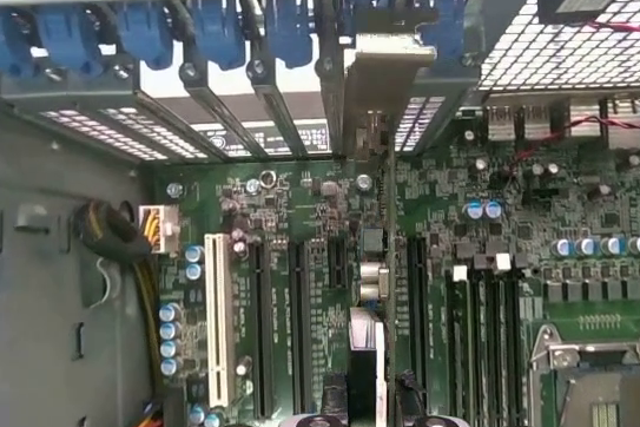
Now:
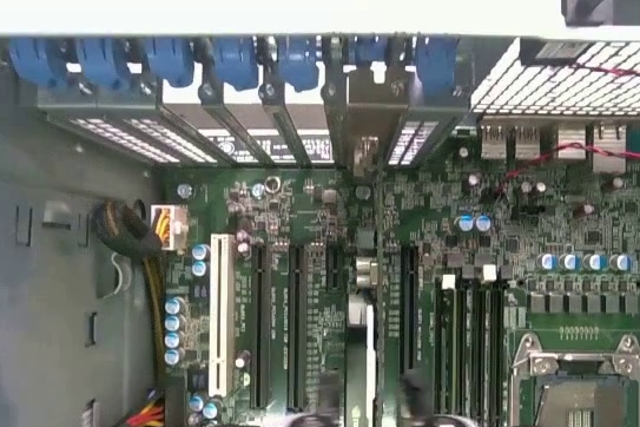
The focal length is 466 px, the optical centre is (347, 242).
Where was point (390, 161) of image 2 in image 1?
[394, 145]
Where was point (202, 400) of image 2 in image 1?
[203, 411]
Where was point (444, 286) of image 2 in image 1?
[456, 278]
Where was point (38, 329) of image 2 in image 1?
[16, 344]
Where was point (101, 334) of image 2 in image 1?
[90, 346]
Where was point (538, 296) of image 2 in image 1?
[554, 285]
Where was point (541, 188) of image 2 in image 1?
[553, 169]
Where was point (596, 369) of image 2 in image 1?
[620, 360]
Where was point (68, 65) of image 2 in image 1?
[33, 49]
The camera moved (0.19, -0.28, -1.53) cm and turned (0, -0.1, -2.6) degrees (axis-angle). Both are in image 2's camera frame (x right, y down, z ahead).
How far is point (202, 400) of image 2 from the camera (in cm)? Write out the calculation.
Match in image 1: (203, 411)
Lens distortion: small
With the camera's turn undone = (203, 411) rotated by (0, 0.1, 2.6) degrees = (196, 404)
Disparity in x = 196 - 202 = -6 px, too small to triangulate
Estimated depth ≈ 25.2 cm
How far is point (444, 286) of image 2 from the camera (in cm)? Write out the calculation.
Match in image 1: (456, 278)
Lens distortion: small
With the camera's turn undone = (456, 278) rotated by (0, 0.1, 2.6) degrees = (455, 283)
Disparity in x = 455 - 444 = 11 px
Pixels from centre = 455 - 347 = 108 px
Depth = (focal length × move right - pixels from centre × move ahead) / disparity = (466 × 0.19 - 108 × (-1.53)) / 11 = (88.54 - (-165.24)) / 11 = 253.78 / 11 = 23.1 cm
